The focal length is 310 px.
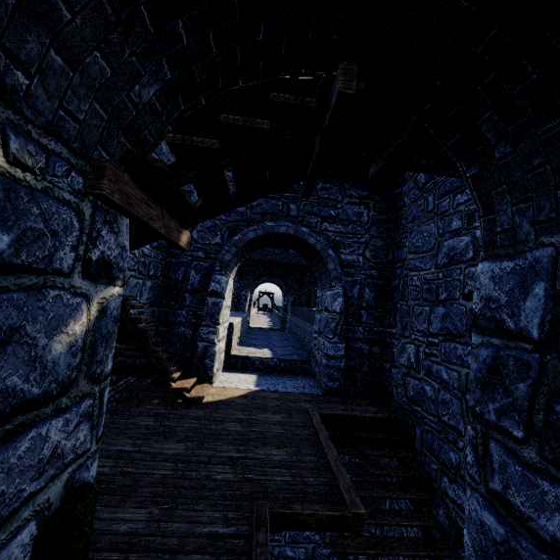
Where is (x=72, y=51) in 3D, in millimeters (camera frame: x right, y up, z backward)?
(-934, 1036, -1433)

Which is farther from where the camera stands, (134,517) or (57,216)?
(134,517)

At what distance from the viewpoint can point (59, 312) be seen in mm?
1688

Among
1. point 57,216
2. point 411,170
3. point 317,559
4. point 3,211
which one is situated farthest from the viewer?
point 317,559

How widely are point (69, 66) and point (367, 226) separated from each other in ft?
26.0

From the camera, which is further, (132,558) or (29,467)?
(132,558)

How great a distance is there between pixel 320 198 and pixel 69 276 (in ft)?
24.8

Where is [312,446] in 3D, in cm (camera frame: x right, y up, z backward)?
(54, -267, -507)

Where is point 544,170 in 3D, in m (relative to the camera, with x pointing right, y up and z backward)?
(1.66, 0.68, -1.88)

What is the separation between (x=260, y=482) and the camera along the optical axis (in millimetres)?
3987

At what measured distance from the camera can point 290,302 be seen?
2074 cm

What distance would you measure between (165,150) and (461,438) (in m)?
8.27

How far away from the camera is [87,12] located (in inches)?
54.1

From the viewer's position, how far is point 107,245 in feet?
6.86

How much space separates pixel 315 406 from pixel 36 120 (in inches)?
275

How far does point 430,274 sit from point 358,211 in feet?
9.91

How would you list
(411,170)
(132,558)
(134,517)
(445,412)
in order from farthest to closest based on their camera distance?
(445,412) > (411,170) > (134,517) > (132,558)

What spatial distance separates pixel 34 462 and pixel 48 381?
40 cm

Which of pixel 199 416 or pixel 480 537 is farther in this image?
pixel 199 416

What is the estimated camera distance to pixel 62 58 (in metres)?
1.40

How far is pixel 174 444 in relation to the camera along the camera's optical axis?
4771 mm

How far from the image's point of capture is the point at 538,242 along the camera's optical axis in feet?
6.42

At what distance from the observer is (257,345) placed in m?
12.9
